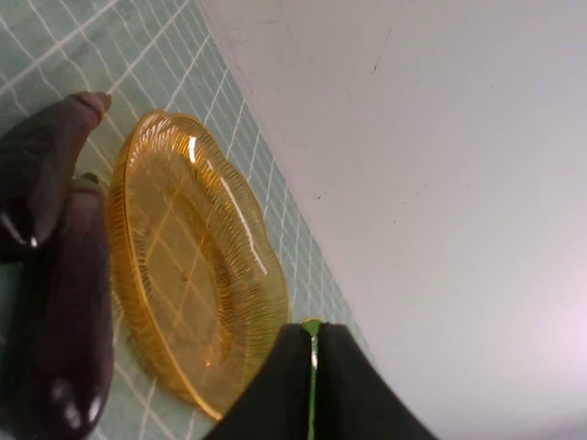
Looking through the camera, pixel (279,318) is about 51.6 centimetres away.
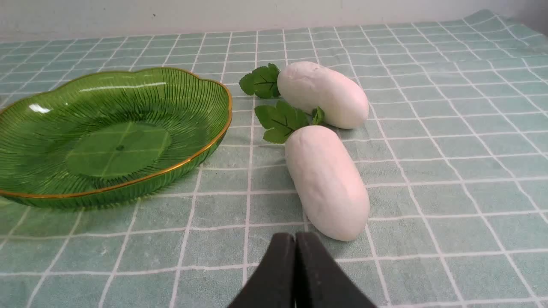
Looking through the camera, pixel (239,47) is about 67.4 centimetres away.
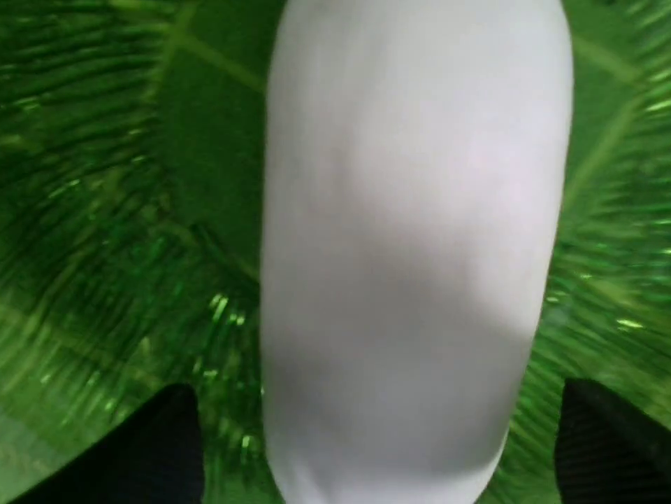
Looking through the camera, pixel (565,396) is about 11.1 centimetres away.
